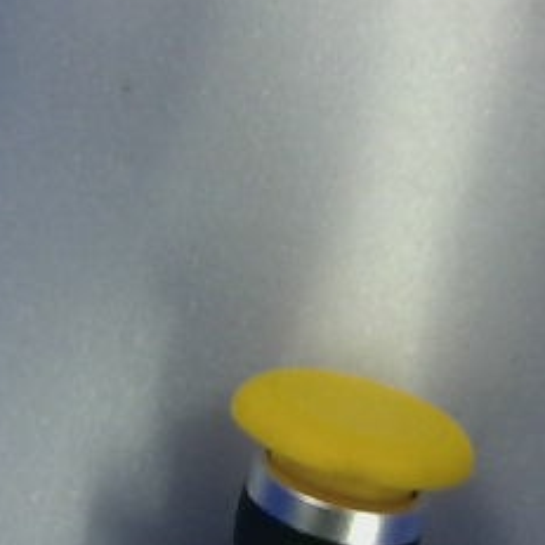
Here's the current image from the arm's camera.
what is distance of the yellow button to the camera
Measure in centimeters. about 17.5 cm
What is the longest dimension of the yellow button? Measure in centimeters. about 4.2 cm
